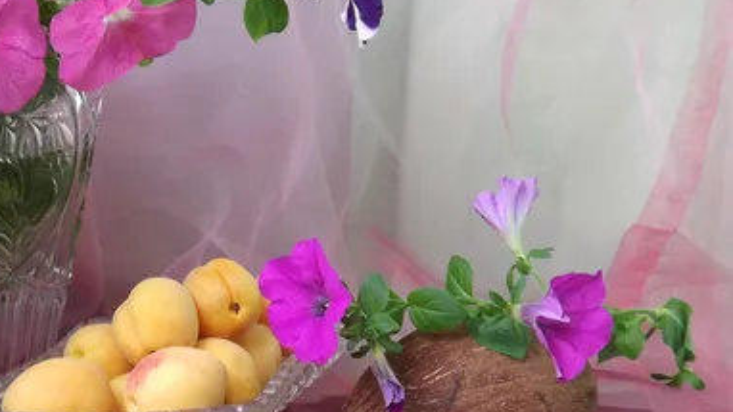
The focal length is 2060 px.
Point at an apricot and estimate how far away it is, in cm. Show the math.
Location: (60, 389)
Opposite edges: (2, 395), (108, 388)
Span in the image = √((108 − 2)² + (395 − 388)²) = 106 px
True span ≈ 4.9 cm
Depth = focal length × true span / span in the image = 2060 × 4.9 / 106 = 95.2 cm
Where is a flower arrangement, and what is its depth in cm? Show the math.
Location: (459, 309)
Opposite edges: (263, 294), (689, 317)
Span in the image = √((689 − 263)² + (317 − 294)²) = 427 px
True span ≈ 19.6 cm
Depth = focal length × true span / span in the image = 2060 × 19.6 / 427 = 94.6 cm
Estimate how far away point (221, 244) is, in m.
1.14
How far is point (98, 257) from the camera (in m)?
1.14
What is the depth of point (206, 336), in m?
1.01
